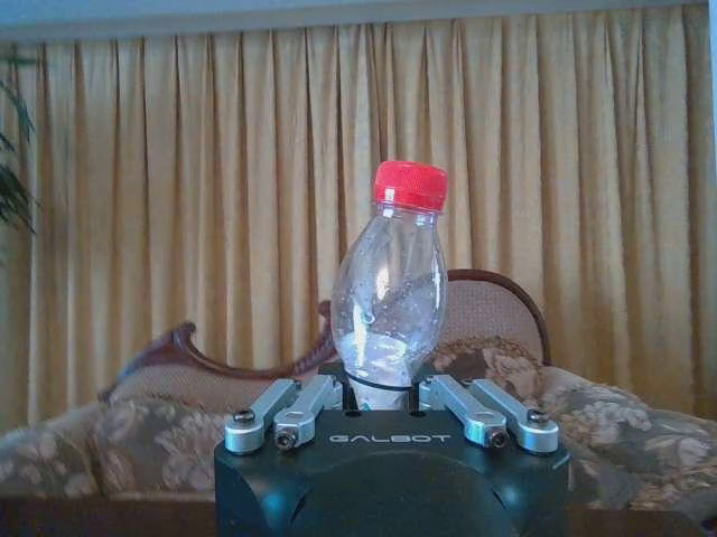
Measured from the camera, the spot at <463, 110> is 220.4 cm away.
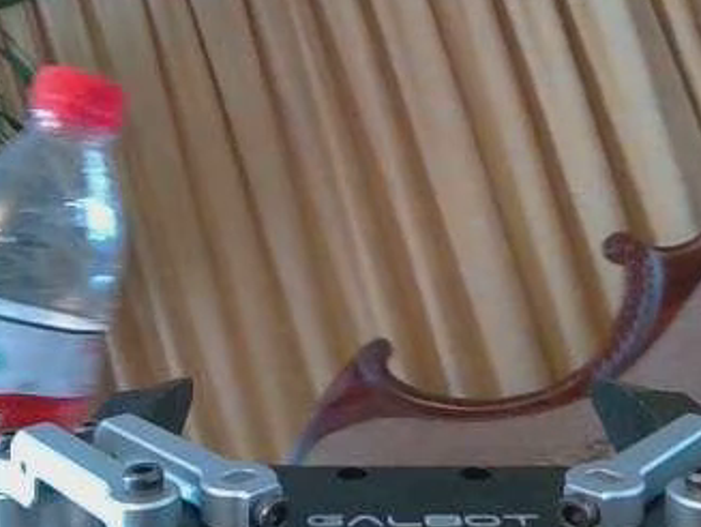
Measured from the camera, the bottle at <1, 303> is 28.3 cm away.
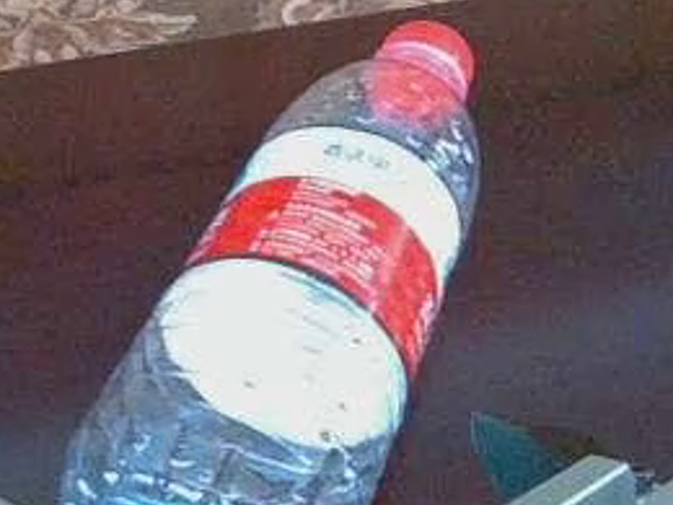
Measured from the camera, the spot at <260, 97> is 38.3 cm away.
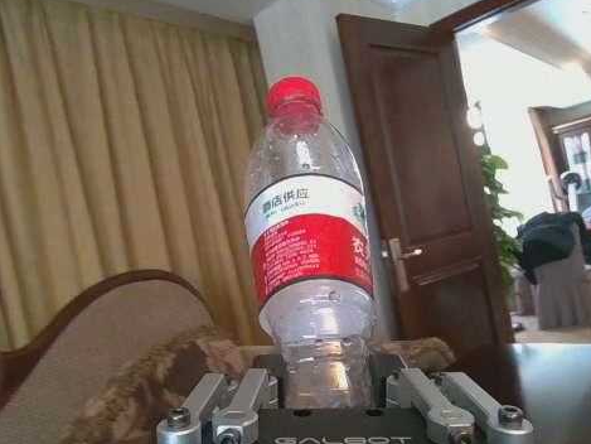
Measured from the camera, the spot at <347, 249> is 20.5 cm away.
